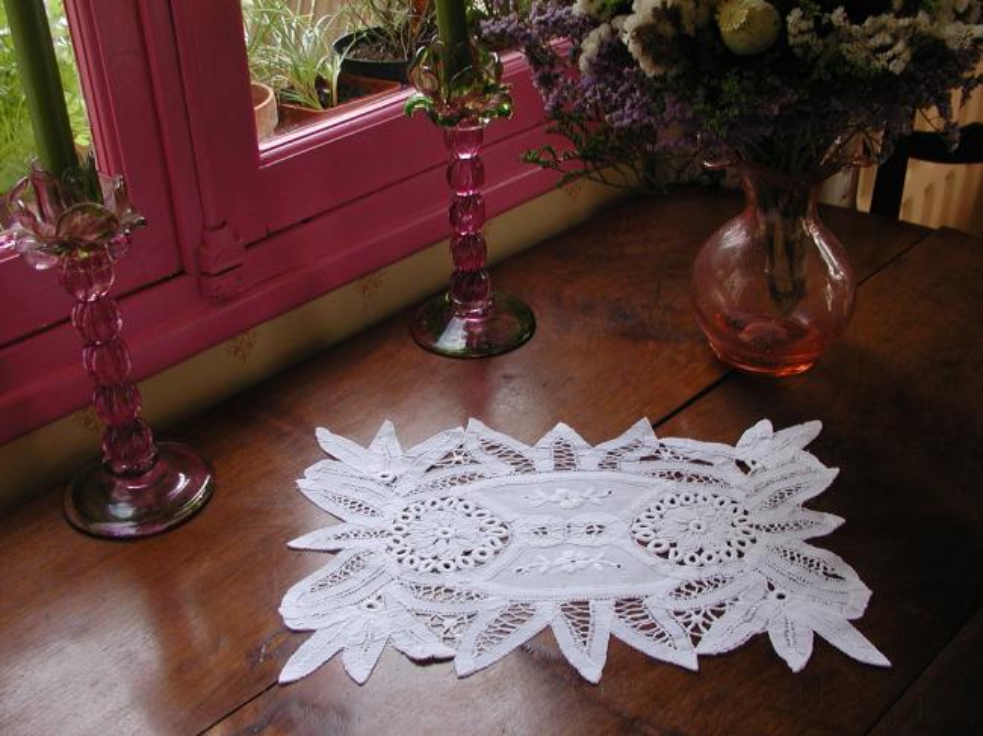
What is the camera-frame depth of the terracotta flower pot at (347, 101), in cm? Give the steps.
Edges: (278, 133), (396, 82)
Actual size across the view ~ 14.5 cm
Apparent size = sqrt((396 - 278)**2 + (133 - 82)**2) = 129 px
Focal length ~ 1170 px
Depth = focal length * actual size / apparent size = 1170 * 14.5 / 129 = 131.5 cm
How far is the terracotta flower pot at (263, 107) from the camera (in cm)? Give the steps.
Edges: (256, 81), (263, 140)
Actual size across the view ~ 6.2 cm
Apparent size = sqrt((263 - 256)**2 + (140 - 81)**2) = 59 px
Depth = focal length * actual size / apparent size = 1170 * 6.2 / 59 = 122.9 cm
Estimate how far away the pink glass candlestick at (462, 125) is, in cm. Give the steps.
Edges: (476, 45), (488, 357)
Actual size across the view ~ 34.3 cm
Apparent size = sqrt((488 - 476)**2 + (357 - 45)**2) = 312 px
Depth = focal length * actual size / apparent size = 1170 * 34.3 / 312 = 128.6 cm
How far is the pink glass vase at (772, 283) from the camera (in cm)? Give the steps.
Edges: (772, 170), (772, 376)
Actual size across the view ~ 21.1 cm
Apparent size = 376 - 170 = 206 px
Depth = focal length * actual size / apparent size = 1170 * 21.1 / 206 = 119.8 cm
